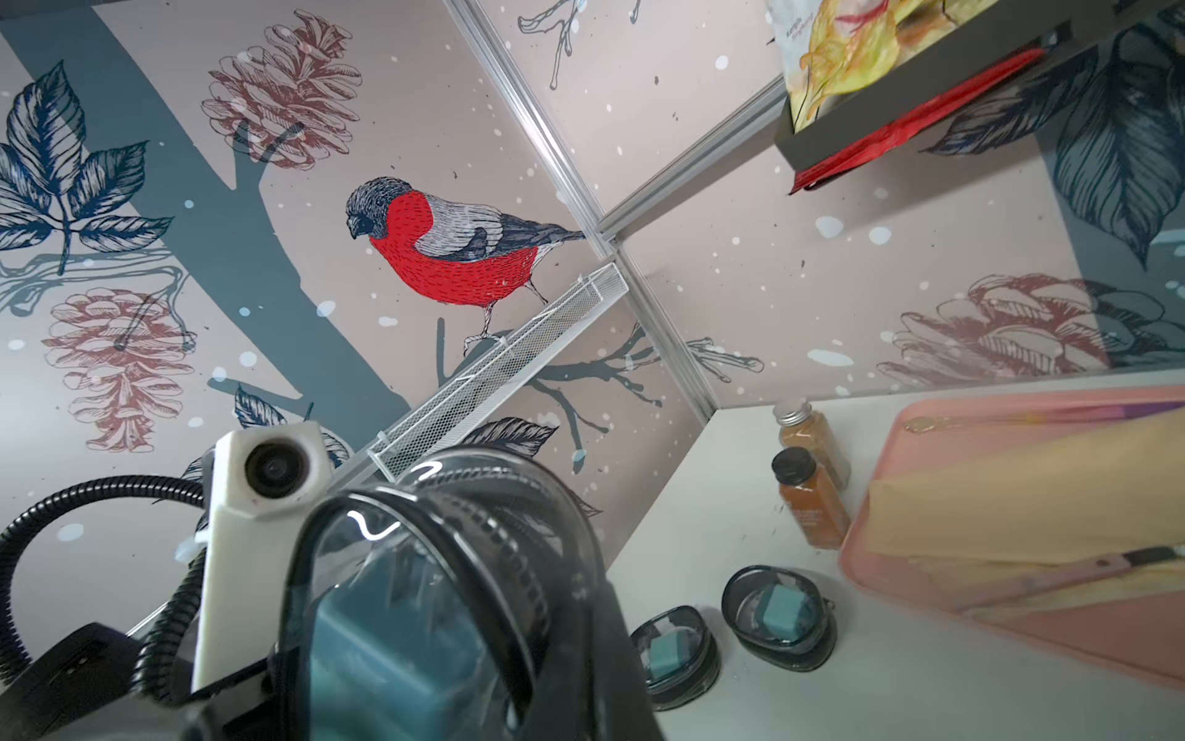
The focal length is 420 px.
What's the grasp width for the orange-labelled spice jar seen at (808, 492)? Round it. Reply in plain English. Width-wise, the orange-labelled spice jar seen at (808, 492) comes in at 5 centimetres.
